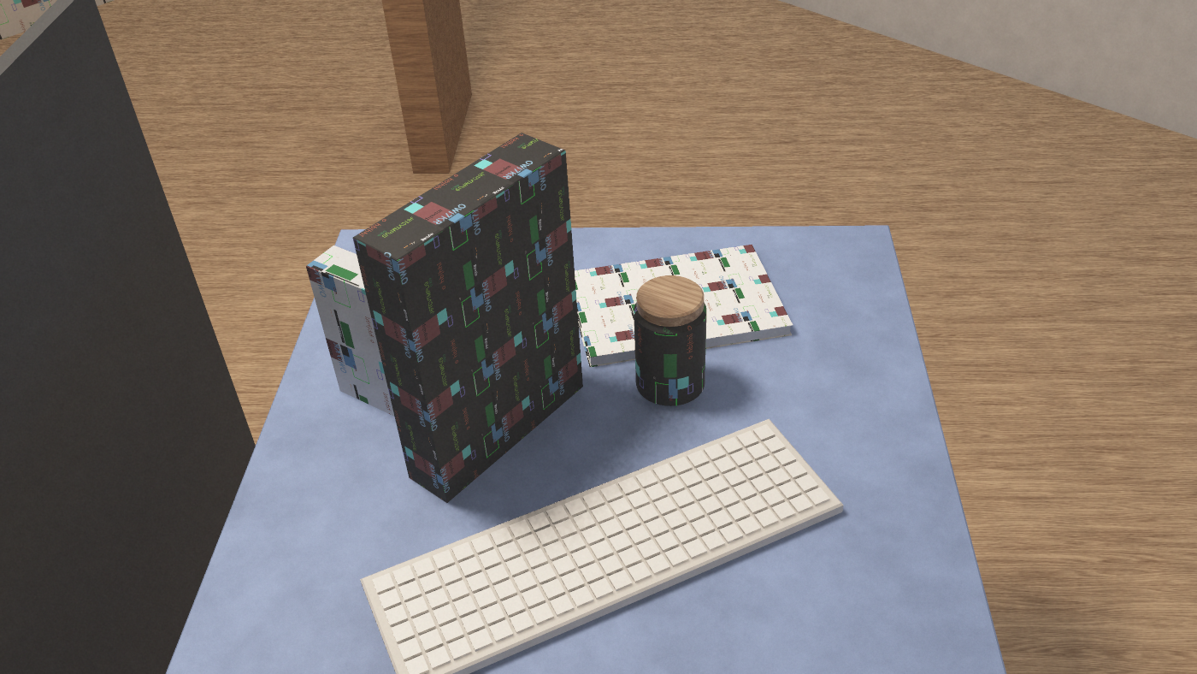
The estimated depth of the box near (475, 310) from the camera is 0.98 m.
Seen from the camera, the spot at pixel (1011, 31) lies at a depth of 3.39 m.
The jar near (670, 340) sits 1.09 m from the camera.
